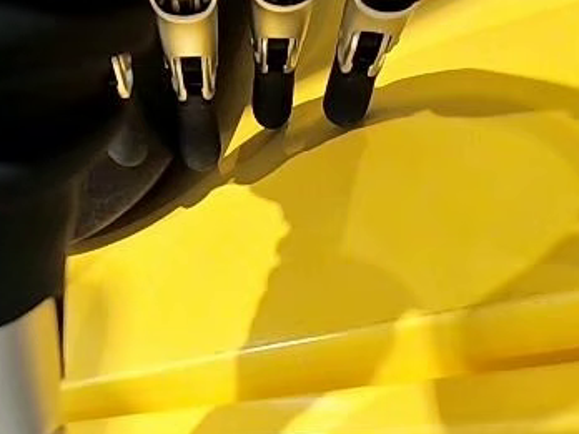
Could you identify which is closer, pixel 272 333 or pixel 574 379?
pixel 574 379

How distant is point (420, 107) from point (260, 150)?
5.9cm

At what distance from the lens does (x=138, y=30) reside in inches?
2.36

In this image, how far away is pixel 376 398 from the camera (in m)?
0.11

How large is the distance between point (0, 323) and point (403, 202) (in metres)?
0.10

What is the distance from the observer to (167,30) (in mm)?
134

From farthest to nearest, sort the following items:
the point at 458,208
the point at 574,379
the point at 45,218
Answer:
the point at 458,208 > the point at 574,379 > the point at 45,218

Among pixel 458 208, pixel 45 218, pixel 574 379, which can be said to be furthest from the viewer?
pixel 458 208

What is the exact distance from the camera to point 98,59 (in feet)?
0.18

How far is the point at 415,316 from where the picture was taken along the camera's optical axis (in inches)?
4.58

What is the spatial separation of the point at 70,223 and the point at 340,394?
0.07 meters

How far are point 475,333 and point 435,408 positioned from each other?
1.8cm

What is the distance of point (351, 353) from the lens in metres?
0.12

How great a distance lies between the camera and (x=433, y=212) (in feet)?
0.44

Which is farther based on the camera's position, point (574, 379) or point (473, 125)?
point (473, 125)

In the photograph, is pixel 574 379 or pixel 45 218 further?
pixel 574 379

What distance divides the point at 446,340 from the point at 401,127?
0.235 feet

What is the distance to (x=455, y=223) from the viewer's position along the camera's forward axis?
12.8 centimetres

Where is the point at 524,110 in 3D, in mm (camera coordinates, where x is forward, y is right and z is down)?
(140, 60, -27)

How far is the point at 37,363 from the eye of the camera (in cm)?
7.0

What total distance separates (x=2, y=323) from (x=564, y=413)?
3.43 inches

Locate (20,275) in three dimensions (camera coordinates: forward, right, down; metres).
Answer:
(0.060, -0.032, 0.007)

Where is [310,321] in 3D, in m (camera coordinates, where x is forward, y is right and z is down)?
(0.130, 0.005, 0.026)
